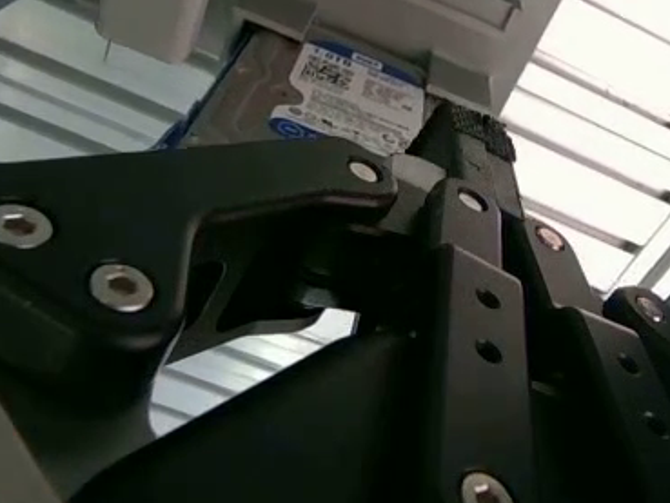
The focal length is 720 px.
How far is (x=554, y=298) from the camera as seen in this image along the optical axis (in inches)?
4.38

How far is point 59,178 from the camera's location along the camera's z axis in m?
0.088

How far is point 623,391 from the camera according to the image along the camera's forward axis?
0.089m

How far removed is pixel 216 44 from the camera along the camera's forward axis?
1.210 feet

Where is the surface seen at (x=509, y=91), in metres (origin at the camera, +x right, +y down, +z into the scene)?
(0.090, -0.083, 0.362)

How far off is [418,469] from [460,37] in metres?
0.309

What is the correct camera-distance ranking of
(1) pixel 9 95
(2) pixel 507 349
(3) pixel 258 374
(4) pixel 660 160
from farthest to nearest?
(3) pixel 258 374 > (1) pixel 9 95 > (4) pixel 660 160 > (2) pixel 507 349

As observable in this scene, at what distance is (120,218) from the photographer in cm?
8.6

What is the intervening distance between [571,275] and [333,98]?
19.0 cm

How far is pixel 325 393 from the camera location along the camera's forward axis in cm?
8.2

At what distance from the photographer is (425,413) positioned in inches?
2.95

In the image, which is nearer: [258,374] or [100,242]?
[100,242]

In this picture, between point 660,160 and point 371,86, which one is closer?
point 371,86

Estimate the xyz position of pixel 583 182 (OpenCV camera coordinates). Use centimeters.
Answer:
(14.1, -3.9, 39.6)

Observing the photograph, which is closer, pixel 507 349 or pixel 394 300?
pixel 507 349

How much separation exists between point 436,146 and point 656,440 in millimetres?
91

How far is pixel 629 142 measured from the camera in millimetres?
377

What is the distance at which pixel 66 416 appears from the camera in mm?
76

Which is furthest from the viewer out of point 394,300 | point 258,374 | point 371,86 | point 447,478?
point 258,374

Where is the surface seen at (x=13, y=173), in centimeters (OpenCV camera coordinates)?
(-3.6, -0.9, 8.5)

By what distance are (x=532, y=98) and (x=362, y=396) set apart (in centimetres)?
31.8

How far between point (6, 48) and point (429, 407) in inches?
15.35

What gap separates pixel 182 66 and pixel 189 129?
0.155m
